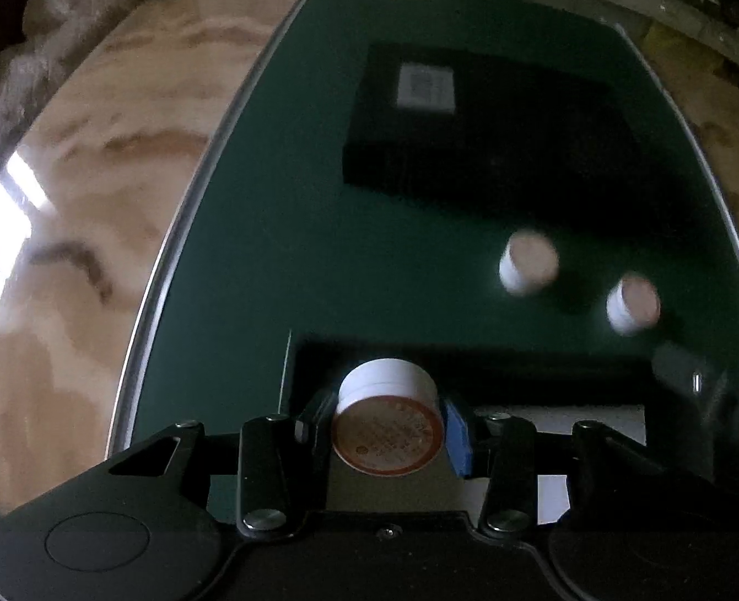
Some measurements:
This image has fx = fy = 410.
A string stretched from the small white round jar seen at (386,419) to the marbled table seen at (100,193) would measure 38 cm.
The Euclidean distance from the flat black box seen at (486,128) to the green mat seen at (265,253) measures 20 cm.
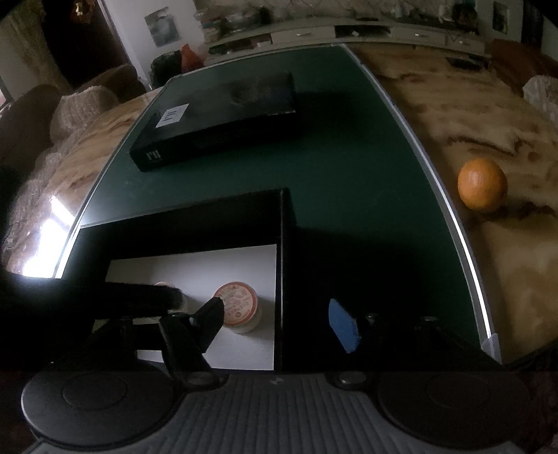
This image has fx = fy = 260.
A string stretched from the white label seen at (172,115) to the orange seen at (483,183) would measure 46 cm.
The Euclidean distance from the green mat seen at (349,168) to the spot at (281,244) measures 17 cm.
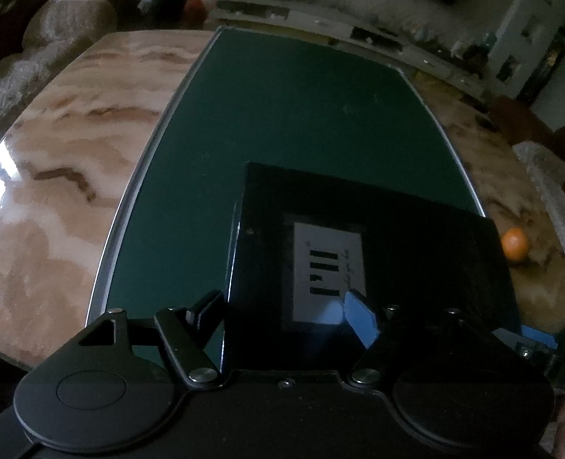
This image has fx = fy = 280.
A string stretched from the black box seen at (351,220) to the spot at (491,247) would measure 15 cm.
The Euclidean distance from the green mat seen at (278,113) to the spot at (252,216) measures 30 cm.
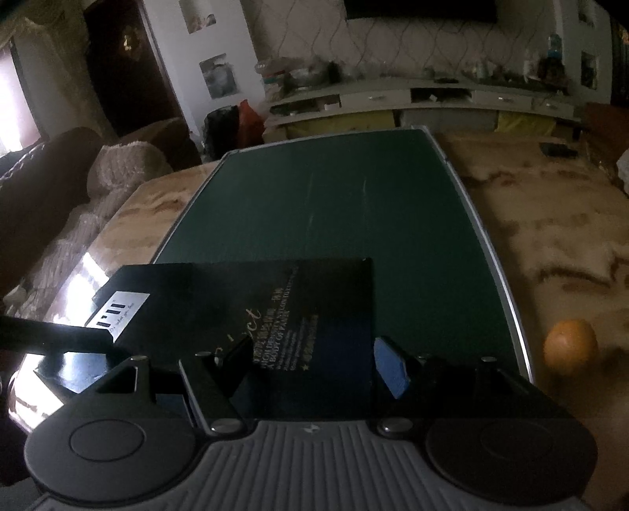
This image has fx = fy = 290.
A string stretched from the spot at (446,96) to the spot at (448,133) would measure 130 cm.
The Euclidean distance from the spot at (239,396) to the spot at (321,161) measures 57 cm.
